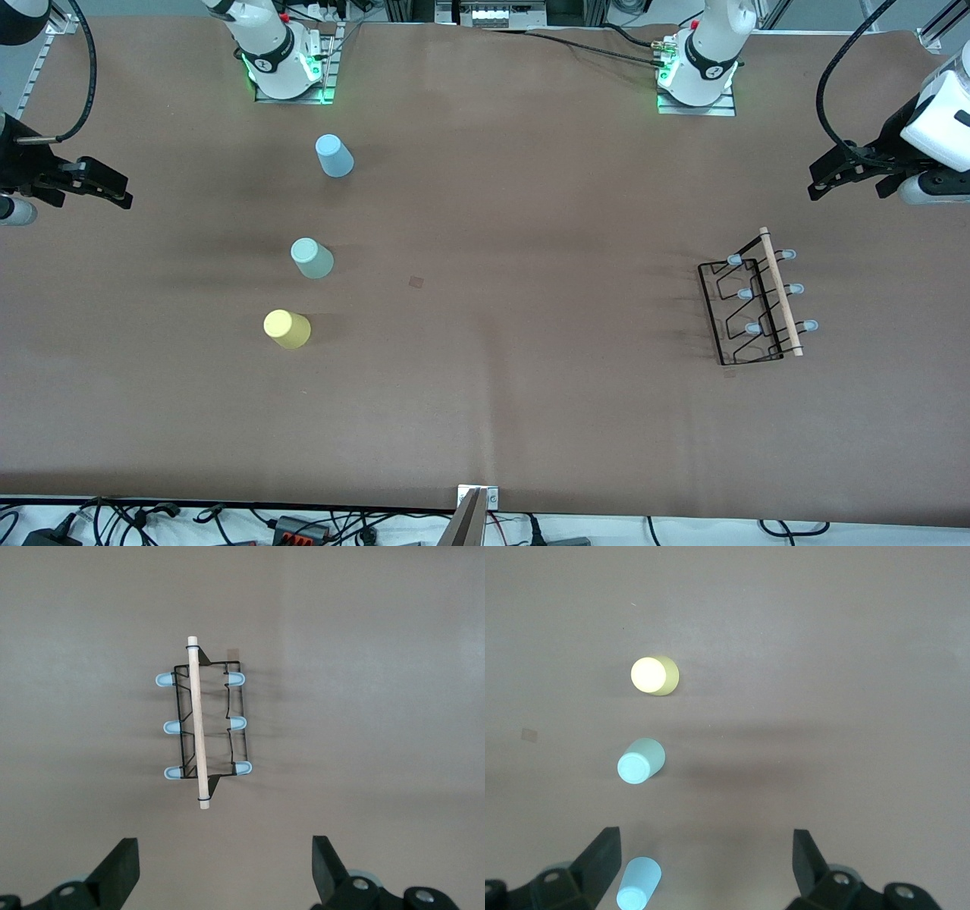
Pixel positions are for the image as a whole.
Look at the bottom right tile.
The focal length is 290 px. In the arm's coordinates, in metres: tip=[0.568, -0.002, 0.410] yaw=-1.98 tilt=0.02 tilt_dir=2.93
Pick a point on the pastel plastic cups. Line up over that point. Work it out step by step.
Pastel plastic cups: pixel (642, 761)
Where the gripper would land: (720, 730)
Error right in the picture ≈ -0.132 m
Error up in the picture ≈ -0.040 m
Picture right, in the arm's axes = (cos(yaw), sin(yaw)) = (cos(-1.98), sin(-1.98)) = (-0.398, -0.917)
Picture up, in the arm's axes = (-sin(yaw), cos(yaw)) = (0.917, -0.398)
Move = error right * picture right + error up * picture up = -0.132 * (-0.398, -0.917) + (-0.040) * (0.917, -0.398) = (0.016, 0.137) m
New position = tip + move = (0.568, -0.002) + (0.016, 0.137) = (0.584, 0.135) m
Distance to move = sqrt(0.016^2 + 0.137^2) = 0.138 m
Lined up before the move (within 0.02 m)? 0.138 >= 0.02, so no
